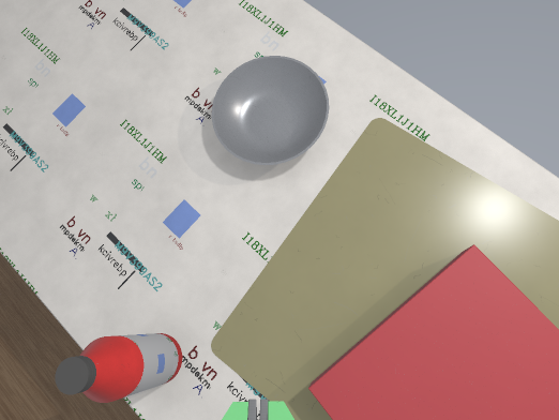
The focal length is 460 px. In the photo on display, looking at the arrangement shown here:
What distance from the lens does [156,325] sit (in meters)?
0.58

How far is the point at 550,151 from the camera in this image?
4.803 feet

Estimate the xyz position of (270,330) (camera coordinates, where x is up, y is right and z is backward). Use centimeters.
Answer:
(-14.5, -1.1, -56.0)

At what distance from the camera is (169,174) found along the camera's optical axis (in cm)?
62.6

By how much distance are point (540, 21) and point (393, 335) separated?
1528 mm

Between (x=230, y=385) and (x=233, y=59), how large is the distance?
43.4 cm

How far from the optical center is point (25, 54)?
70.7 centimetres

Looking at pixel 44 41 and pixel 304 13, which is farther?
pixel 44 41

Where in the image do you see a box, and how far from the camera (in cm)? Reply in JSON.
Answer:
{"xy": [457, 373], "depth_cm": 47.3}

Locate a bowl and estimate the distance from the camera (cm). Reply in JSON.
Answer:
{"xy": [270, 110], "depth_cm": 62.4}

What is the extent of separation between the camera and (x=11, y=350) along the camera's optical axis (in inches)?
35.64

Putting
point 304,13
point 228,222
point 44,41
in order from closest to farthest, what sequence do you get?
point 228,222
point 304,13
point 44,41

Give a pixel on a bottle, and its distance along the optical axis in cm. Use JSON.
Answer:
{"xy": [120, 366], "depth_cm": 42.6}

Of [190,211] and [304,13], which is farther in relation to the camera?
[304,13]

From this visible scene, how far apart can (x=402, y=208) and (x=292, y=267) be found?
6.02 inches

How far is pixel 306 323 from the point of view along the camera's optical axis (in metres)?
0.56

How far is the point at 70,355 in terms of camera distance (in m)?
1.07

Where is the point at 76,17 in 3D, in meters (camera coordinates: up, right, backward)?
(0.298, -0.315, -0.710)

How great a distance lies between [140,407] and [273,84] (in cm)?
44.3

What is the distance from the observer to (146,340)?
1.625 ft
